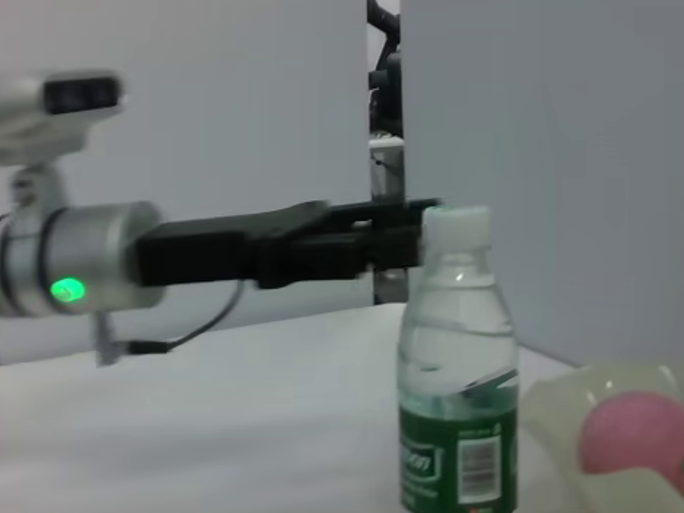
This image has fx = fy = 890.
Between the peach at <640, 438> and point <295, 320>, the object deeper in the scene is point <295, 320>.
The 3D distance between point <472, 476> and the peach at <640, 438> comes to 4.3 in.
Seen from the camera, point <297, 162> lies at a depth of 35.9 in.
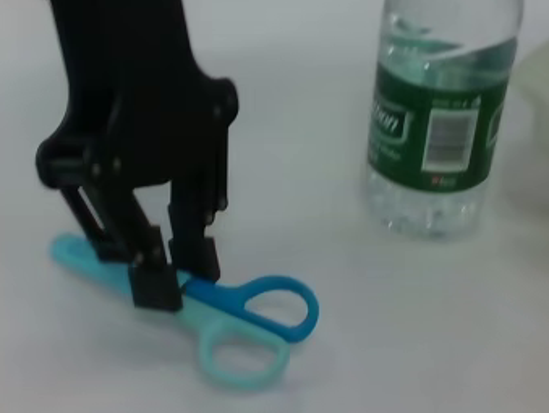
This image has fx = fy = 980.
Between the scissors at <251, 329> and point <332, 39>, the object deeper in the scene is point <332, 39>.
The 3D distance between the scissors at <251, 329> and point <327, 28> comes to 11.8 in.
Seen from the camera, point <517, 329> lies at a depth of 16.3 in.
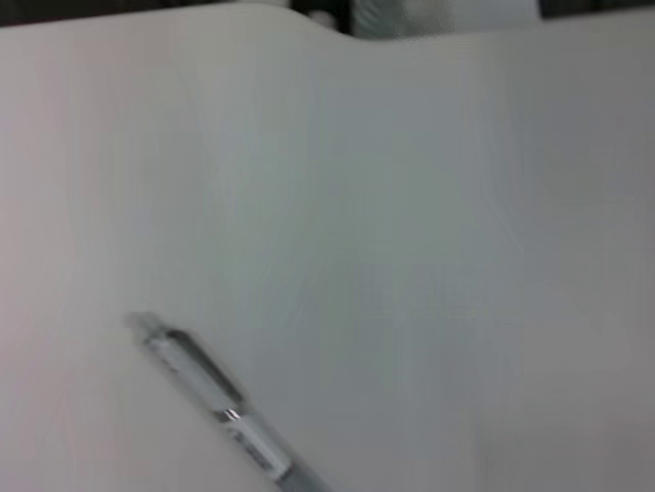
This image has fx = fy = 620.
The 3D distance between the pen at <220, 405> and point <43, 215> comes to 4.5 in.
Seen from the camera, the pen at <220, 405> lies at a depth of 10.8 in.
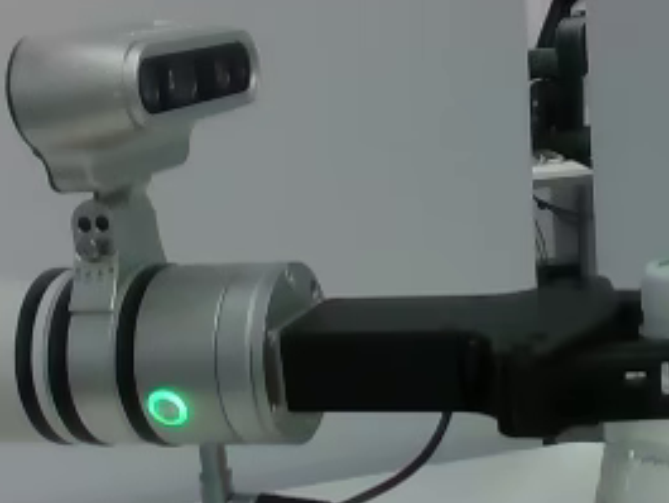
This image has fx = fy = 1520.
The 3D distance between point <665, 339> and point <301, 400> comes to 4.5 in.
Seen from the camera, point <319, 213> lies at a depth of 35.5 in.
